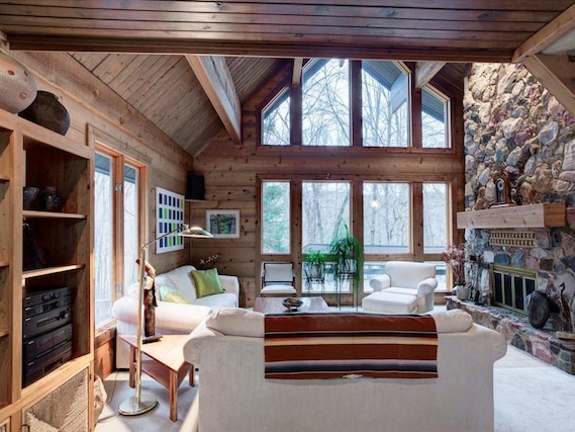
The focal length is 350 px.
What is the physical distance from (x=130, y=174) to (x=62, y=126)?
2041mm

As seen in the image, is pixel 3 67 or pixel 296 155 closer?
pixel 3 67

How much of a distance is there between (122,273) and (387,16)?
325 cm

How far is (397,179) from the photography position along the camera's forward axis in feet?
20.0

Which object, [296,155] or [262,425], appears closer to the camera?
[262,425]

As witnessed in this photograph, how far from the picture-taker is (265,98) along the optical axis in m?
6.10

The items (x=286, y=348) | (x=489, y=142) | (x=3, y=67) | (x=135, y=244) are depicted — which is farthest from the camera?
(x=489, y=142)

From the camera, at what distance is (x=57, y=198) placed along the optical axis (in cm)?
209

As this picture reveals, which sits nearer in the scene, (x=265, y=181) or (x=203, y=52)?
(x=203, y=52)

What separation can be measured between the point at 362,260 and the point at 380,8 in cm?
457

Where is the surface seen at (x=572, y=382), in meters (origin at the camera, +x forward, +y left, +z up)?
(2.91, -2.44, -1.43)

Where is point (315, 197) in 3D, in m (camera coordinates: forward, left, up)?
(6.14, -0.50, 0.32)

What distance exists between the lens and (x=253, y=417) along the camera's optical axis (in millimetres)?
1975

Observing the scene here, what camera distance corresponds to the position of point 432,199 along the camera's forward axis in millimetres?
6212

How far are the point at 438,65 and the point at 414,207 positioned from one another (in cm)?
233

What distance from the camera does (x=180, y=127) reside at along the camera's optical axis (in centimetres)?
485

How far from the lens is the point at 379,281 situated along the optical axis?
17.0 ft

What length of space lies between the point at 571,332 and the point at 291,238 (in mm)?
3925

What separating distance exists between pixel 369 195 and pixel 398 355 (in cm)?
447

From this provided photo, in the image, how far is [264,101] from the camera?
20.0ft

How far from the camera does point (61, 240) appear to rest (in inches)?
85.7

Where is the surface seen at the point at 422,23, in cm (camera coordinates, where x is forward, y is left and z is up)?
(187, -73, 104)

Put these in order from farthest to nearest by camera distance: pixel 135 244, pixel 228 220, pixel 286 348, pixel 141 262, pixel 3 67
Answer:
1. pixel 228 220
2. pixel 135 244
3. pixel 141 262
4. pixel 286 348
5. pixel 3 67
